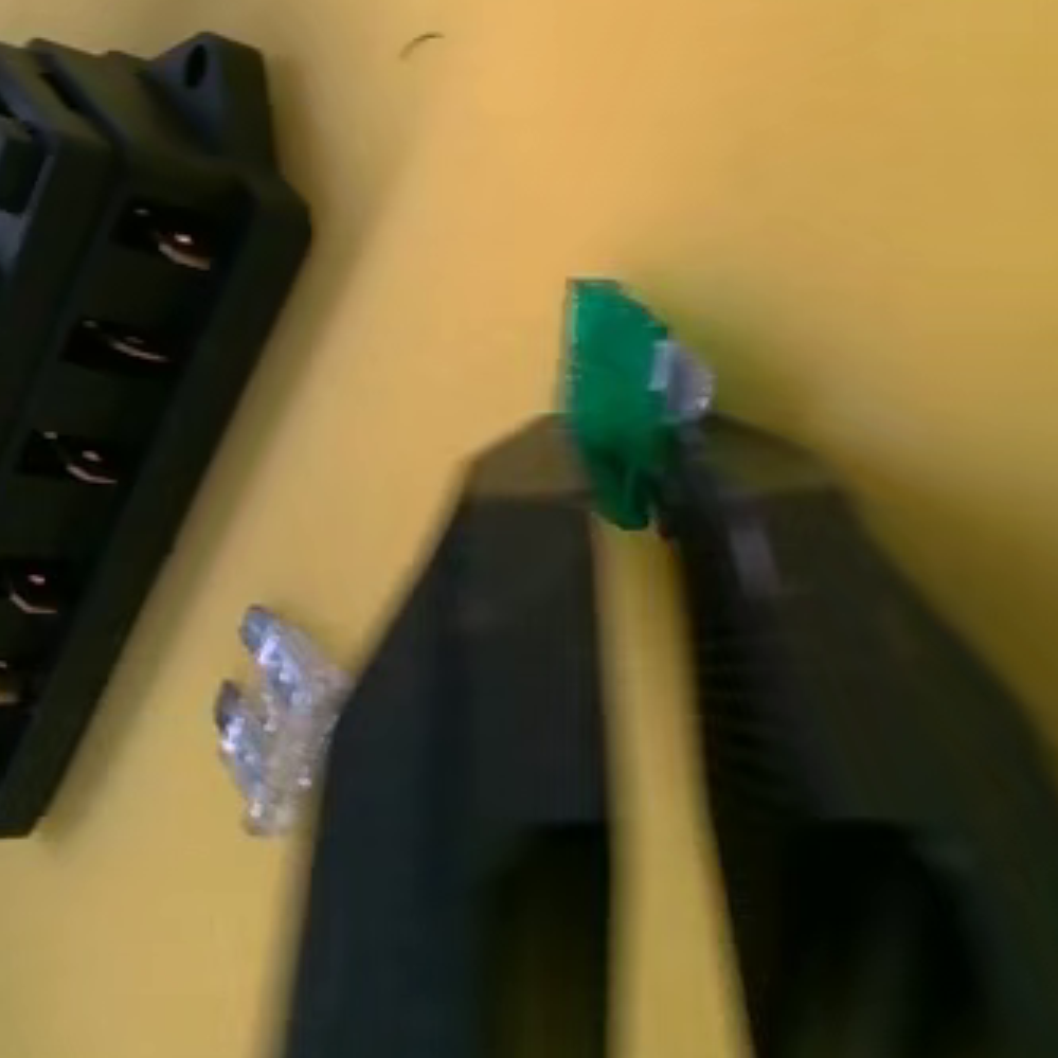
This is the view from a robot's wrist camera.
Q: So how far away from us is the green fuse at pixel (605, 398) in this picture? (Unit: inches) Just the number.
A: 3.8
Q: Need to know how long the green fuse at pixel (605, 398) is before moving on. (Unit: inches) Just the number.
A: 0.7
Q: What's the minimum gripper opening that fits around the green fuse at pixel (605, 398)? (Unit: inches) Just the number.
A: 0.5
